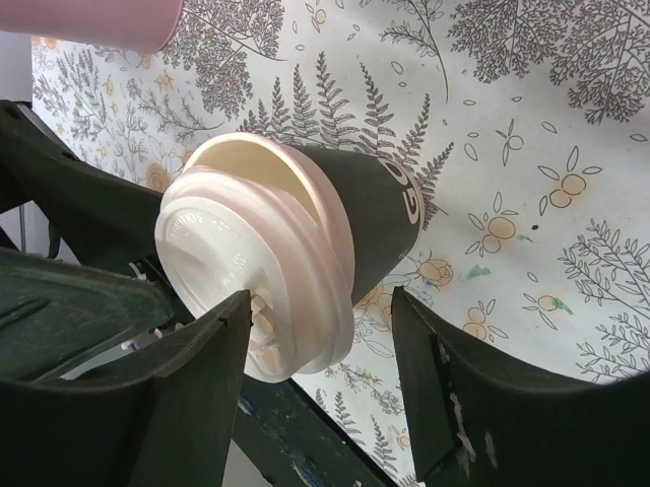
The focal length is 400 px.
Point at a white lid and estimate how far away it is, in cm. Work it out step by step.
Location: (234, 233)
Opposite edges: (175, 181), (338, 361)
Size in pixels = sqrt((338 - 175)^2 + (361 - 181)^2) = 243 px
Real size: about 8.6 cm
Distance = focal length * real size / size in pixels = 400 * 8.6 / 243 = 14.2 cm
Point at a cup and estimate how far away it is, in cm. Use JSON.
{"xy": [303, 227], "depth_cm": 12.5}
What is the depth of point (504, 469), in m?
0.061
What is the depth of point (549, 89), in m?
0.173
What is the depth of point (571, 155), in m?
0.174
